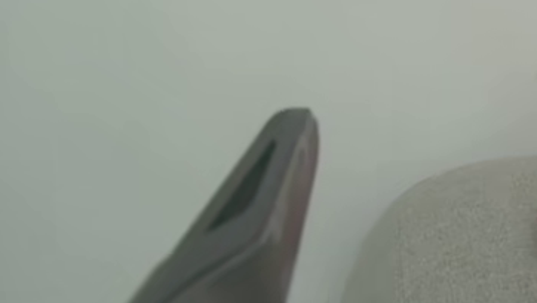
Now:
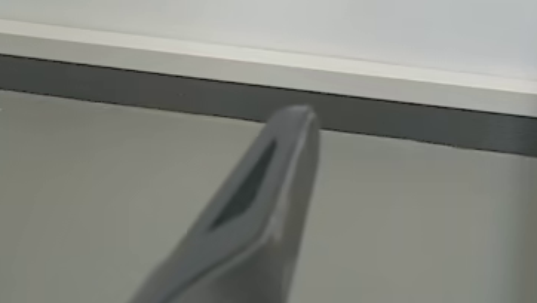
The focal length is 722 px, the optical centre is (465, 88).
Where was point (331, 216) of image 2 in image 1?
out of view
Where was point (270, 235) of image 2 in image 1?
on the gripper
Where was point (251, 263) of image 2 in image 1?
on the gripper
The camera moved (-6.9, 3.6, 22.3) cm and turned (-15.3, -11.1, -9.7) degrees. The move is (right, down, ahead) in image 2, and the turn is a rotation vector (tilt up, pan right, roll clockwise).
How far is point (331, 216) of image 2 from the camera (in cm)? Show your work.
Same point in image 1: out of view, so can't triangulate
Depth ≈ 51.5 cm
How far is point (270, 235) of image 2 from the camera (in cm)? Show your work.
Same point in image 1: it moves with the camera, so can't triangulate
Depth ≈ 8.6 cm
